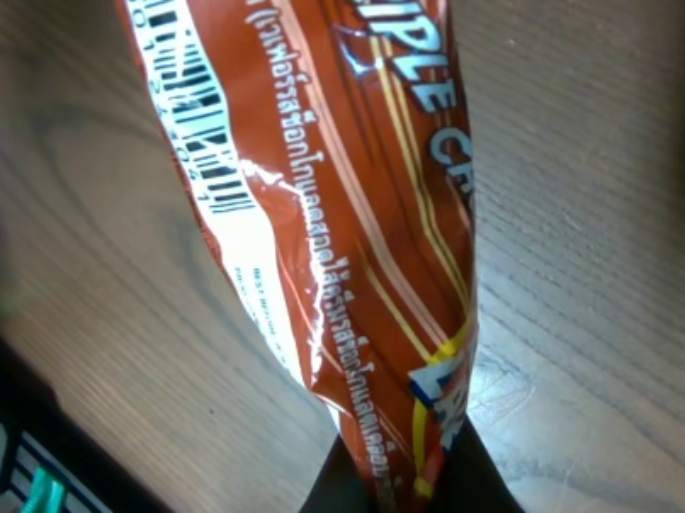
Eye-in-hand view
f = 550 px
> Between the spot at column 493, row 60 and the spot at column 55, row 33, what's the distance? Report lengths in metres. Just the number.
0.238
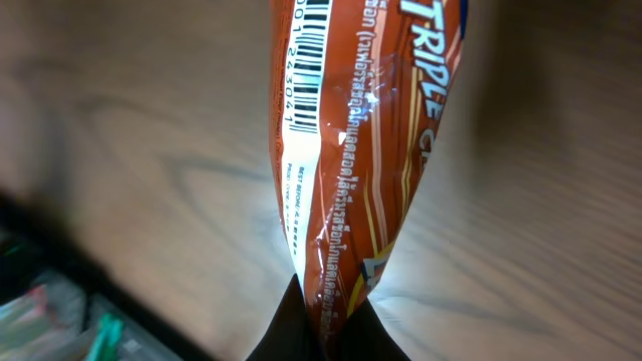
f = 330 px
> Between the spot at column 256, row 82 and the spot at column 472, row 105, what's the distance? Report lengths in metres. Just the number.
0.140
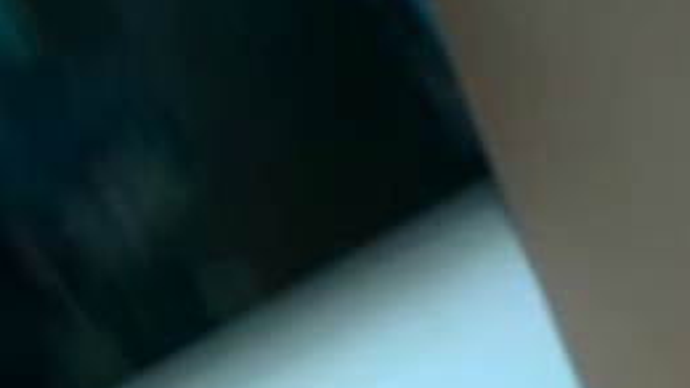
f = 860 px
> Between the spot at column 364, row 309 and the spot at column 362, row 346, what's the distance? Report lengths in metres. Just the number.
0.029
